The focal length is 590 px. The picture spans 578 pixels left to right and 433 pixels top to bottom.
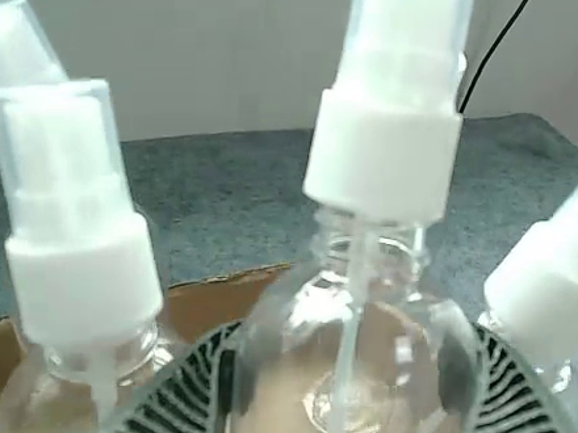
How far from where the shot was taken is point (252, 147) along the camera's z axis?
0.419 m

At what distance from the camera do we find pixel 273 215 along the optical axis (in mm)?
348

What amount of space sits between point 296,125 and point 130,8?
143 mm

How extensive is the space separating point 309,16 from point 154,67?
0.363ft

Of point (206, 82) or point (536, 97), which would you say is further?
point (536, 97)

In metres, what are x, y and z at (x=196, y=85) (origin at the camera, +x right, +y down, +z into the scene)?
(-0.062, -0.089, 0.409)

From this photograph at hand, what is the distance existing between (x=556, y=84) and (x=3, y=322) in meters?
0.494

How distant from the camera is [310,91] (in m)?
0.441

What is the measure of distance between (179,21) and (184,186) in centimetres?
10.6

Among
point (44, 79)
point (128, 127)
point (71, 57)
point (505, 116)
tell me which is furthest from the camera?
point (505, 116)

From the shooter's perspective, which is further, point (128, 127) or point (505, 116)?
point (505, 116)

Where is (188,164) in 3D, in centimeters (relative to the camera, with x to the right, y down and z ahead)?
(-6.5, -3.4, 39.0)

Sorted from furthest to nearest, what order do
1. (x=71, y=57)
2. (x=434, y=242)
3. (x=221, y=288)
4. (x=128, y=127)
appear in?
(x=128, y=127)
(x=71, y=57)
(x=434, y=242)
(x=221, y=288)

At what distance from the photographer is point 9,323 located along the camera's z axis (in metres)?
0.205

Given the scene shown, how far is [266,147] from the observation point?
421 millimetres

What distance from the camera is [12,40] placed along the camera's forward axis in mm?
130

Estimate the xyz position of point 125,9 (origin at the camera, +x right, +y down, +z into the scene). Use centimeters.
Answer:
(-9.8, -12.4, 36.7)

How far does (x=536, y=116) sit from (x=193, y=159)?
1.044ft

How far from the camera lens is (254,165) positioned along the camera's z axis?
1.302 feet

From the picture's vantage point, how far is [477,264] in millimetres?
325

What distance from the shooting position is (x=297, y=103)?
1.453 ft

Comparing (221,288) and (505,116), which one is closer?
(221,288)

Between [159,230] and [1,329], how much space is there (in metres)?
0.129
